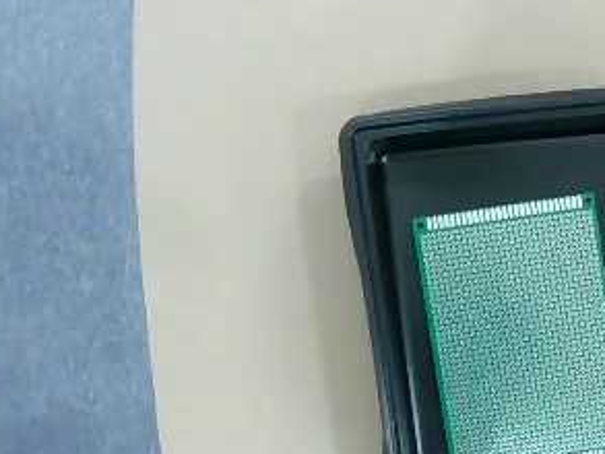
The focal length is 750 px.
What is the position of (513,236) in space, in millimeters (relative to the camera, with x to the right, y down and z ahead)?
(89, 3, 309)

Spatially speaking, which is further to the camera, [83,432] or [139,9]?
[83,432]

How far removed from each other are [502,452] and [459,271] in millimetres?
83

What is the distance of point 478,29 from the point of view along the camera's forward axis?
0.317 meters

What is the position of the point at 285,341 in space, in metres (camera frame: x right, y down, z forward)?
(-0.008, 0.051, 0.331)

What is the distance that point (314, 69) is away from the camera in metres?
0.331

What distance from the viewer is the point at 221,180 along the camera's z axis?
1.108 feet

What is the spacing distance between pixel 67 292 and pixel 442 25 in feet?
3.610

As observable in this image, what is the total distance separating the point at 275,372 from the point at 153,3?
0.605 ft

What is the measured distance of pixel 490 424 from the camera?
12.21 inches

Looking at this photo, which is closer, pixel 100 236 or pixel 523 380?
pixel 523 380

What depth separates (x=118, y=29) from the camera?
127.9 centimetres

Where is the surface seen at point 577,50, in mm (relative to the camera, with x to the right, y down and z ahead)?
(118, -81, 308)

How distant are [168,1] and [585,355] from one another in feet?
0.830

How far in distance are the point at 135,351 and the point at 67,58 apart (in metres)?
0.538

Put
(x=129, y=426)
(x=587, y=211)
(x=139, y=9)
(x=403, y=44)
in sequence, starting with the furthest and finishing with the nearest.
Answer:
(x=129, y=426) → (x=139, y=9) → (x=403, y=44) → (x=587, y=211)

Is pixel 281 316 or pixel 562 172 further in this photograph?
pixel 281 316

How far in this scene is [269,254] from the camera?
13.10 inches

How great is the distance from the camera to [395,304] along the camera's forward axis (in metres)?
0.306

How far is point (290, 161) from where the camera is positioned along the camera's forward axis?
1.088 ft

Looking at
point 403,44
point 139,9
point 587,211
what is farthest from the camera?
point 139,9

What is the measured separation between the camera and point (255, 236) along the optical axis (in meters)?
0.334

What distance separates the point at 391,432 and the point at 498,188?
0.112 meters
